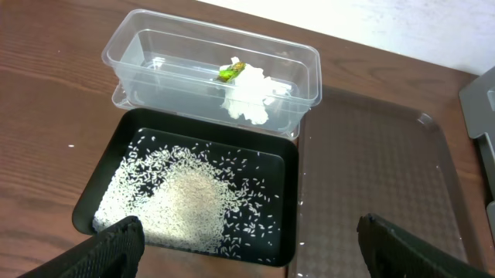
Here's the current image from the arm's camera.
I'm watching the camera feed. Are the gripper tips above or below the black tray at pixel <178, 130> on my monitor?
Below.
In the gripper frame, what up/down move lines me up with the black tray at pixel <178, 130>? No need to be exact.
Down 9 cm.
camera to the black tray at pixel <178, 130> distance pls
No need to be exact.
40 cm.
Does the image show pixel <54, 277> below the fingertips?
Yes.
